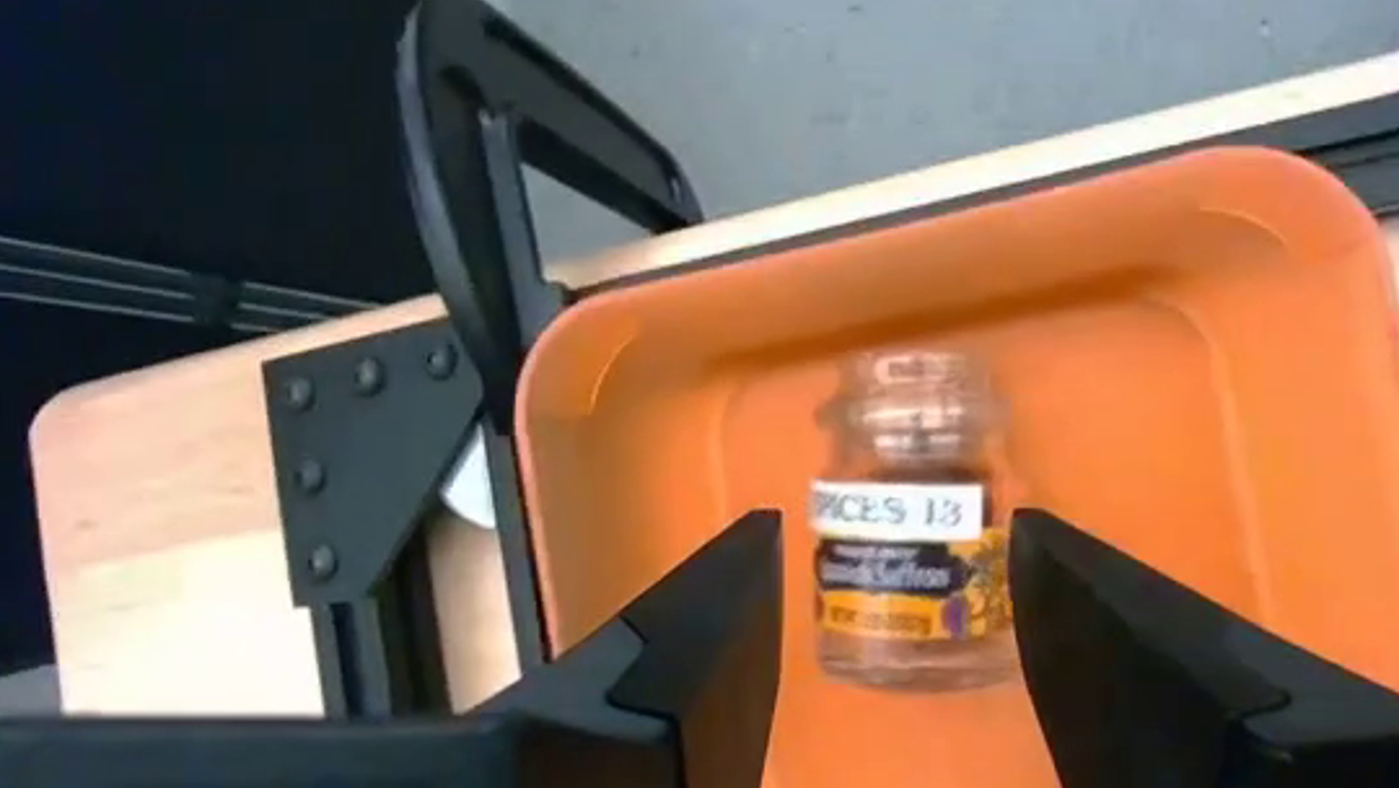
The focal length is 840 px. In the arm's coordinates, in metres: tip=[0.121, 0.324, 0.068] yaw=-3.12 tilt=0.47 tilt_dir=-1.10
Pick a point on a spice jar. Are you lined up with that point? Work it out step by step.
Spice jar: at (905, 506)
Where the gripper would land: (913, 542)
Error right in the picture: about -0.001 m
Error up in the picture: about 0.006 m
Picture right, in the arm's axes = (cos(yaw), sin(yaw)) = (cos(-3.12), sin(-3.12)) = (-1.000, -0.022)
Picture up, in the arm's axes = (-sin(yaw), cos(yaw)) = (0.022, -1.000)
Move = error right * picture right + error up * picture up = -0.001 * (-1.000, -0.022) + 0.006 * (0.022, -1.000) = (0.001, -0.006) m
New position = tip + move = (0.121, 0.324) + (0.001, -0.006) = (0.122, 0.318) m
Length of the move = sqrt(0.001^2 + (-0.006)^2) = 0.006 m
Lined up (within 0.02 m)? 0.006 < 0.02, so yes
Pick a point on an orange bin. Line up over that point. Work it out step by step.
Orange bin: at (1164, 291)
Where the gripper would land: (913, 542)
Error right in the picture: about 0.047 m
Error up in the picture: about 0.048 m
Picture right, in the arm's axes = (cos(yaw), sin(yaw)) = (cos(-3.12), sin(-3.12)) = (-1.000, -0.022)
Picture up, in the arm's axes = (-sin(yaw), cos(yaw)) = (0.022, -1.000)
Move = error right * picture right + error up * picture up = 0.047 * (-1.000, -0.022) + 0.048 * (0.022, -1.000) = (-0.046, -0.049) m
New position = tip + move = (0.121, 0.324) + (-0.046, -0.049) = (0.075, 0.275) m
Length of the move = sqrt((-0.046)^2 + (-0.049)^2) = 0.067 m
Lined up already (within 0.02 m)? 0.067 >= 0.02, so no
